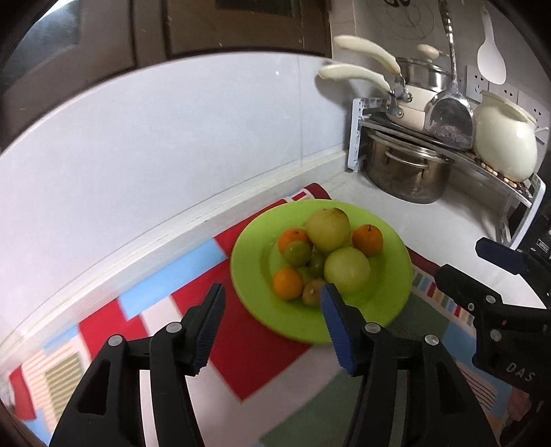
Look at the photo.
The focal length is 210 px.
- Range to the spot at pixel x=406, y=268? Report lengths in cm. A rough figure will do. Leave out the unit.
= 22
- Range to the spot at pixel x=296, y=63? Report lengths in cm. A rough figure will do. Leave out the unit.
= 24
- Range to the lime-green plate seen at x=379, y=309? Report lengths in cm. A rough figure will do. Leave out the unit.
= 19
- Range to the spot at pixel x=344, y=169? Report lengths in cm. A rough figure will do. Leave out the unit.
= 44
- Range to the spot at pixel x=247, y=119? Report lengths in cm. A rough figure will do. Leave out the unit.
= 25
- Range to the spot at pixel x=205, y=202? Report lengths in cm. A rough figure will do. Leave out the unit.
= 27
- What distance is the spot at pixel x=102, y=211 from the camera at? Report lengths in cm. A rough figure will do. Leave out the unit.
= 18
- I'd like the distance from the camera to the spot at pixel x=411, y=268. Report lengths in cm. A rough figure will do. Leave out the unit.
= 21
